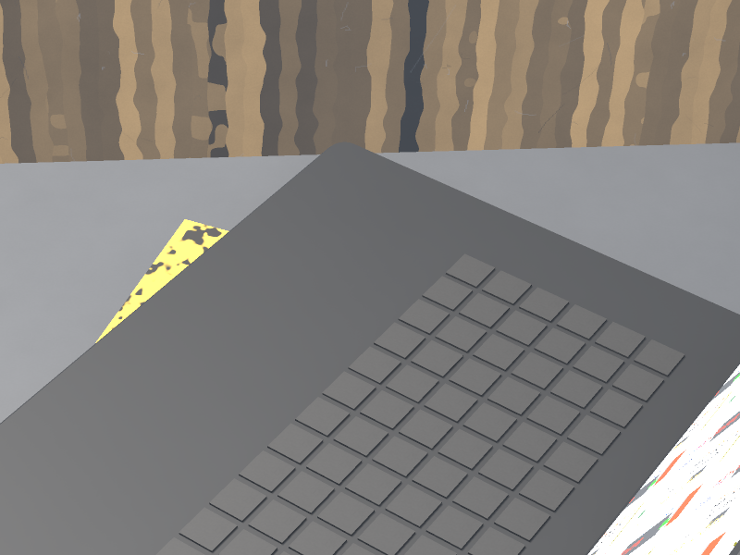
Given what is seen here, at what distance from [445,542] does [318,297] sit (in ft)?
0.489

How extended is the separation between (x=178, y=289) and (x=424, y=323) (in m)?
0.109

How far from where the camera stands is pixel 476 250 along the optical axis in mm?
889

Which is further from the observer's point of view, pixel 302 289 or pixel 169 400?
pixel 302 289

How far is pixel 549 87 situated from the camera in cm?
104.3

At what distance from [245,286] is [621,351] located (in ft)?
0.544

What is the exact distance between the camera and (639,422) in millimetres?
810

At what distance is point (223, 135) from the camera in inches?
41.08

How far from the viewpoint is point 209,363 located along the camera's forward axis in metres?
0.827

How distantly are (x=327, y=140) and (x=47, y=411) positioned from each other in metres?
0.301

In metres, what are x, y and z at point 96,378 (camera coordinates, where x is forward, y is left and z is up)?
(0.817, 0.113, -0.042)

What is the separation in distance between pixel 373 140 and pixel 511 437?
29.6 centimetres

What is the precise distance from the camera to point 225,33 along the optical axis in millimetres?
1001

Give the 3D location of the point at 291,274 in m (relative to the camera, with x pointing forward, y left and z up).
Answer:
(0.872, 0.035, 0.001)

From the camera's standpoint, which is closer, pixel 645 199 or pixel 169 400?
pixel 169 400

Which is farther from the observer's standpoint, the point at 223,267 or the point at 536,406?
the point at 223,267

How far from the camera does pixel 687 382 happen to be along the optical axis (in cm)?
82.9

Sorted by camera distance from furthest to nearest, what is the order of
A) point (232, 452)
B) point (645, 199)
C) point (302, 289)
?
point (645, 199) → point (302, 289) → point (232, 452)

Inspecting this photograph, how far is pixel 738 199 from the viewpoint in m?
0.945

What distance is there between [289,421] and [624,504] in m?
0.139

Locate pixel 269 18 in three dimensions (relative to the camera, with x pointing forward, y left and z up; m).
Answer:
(0.998, 0.051, 0.131)

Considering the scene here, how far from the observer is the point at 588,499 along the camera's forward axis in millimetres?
776

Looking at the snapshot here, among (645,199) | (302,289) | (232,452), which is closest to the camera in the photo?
(232,452)
